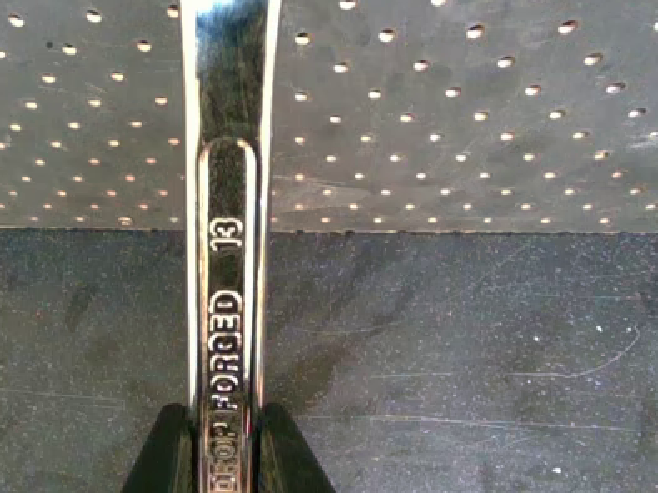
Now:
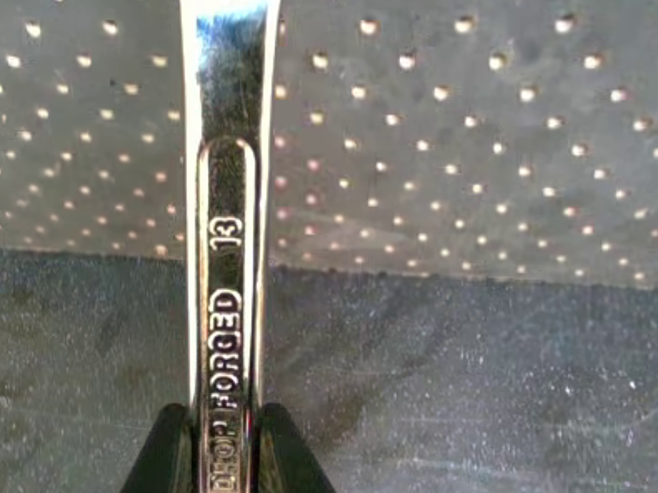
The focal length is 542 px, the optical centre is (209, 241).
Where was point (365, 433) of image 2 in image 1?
[337, 392]
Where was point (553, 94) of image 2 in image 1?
[500, 31]
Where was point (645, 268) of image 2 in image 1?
[609, 212]
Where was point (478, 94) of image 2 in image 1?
[424, 35]
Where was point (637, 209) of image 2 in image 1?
[596, 150]
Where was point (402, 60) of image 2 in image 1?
[342, 2]
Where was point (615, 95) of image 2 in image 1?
[563, 29]
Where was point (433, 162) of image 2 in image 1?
[387, 111]
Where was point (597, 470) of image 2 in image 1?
[565, 415]
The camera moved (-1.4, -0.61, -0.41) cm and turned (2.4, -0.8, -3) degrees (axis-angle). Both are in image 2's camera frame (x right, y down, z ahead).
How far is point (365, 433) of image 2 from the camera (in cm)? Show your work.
Match in image 1: (337, 392)
Lens distortion: small
Without the rotation = (337, 392) rotated by (-2.4, 0.8, 3) degrees = (338, 424)
Parallax in x = 338 - 365 = -27 px
Pixels from centre = 338 - 209 = 129 px
Depth = (focal length * move right - pixels from centre * move ahead) / parallax = (542 * (-1.4) - 129 * (-0.41)) / (-27) = (-758.8 - (-52.89)) / (-27) = -705.91 / (-27) = 26.1 cm
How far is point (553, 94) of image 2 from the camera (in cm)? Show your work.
Match in image 1: (500, 31)
Lens distortion: small
Without the rotation = (500, 31) rotated by (-2.4, 0.8, 3) degrees = (515, 71)
Parallax in x = 515 - 553 = -38 px
Pixels from centre = 515 - 209 = 306 px
Depth = (focal length * move right - pixels from centre * move ahead) / parallax = (542 * (-1.4) - 306 * (-0.41)) / (-38) = (-758.8 - (-125.46)) / (-38) = -633.34 / (-38) = 16.7 cm
